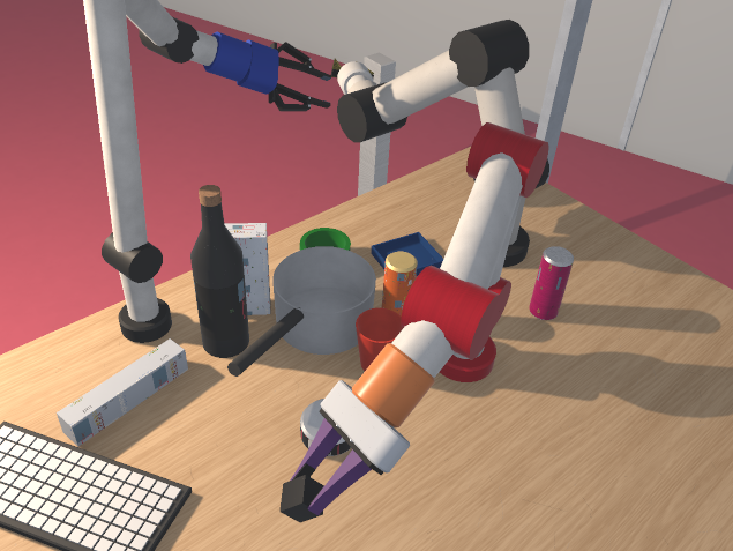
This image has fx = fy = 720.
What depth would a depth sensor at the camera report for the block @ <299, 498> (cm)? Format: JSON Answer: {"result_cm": 78.0}
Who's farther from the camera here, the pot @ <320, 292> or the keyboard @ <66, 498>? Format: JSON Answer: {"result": "pot"}
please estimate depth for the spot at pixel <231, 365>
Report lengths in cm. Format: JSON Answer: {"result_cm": 102.0}
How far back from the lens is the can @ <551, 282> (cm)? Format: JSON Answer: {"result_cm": 122.7}
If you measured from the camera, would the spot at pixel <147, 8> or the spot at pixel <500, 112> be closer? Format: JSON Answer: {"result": "spot at pixel <147, 8>"}
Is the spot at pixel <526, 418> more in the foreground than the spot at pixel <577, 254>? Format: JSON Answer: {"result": true}
